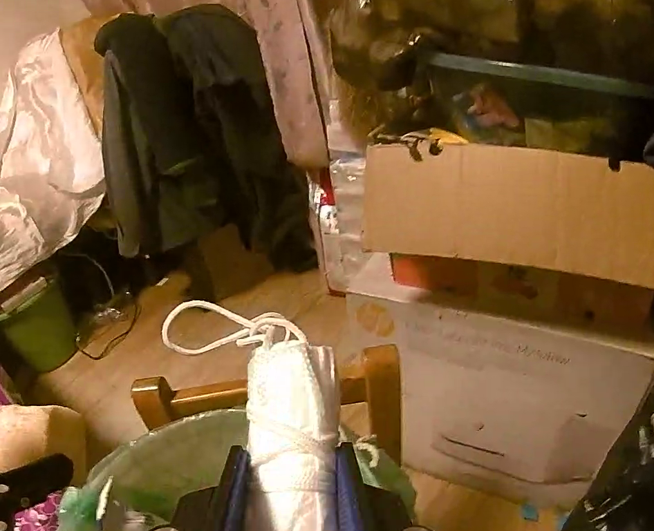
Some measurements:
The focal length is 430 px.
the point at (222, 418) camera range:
0.32m
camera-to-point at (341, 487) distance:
0.09m
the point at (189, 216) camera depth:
1.20m
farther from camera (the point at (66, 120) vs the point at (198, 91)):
The point at (66, 120)
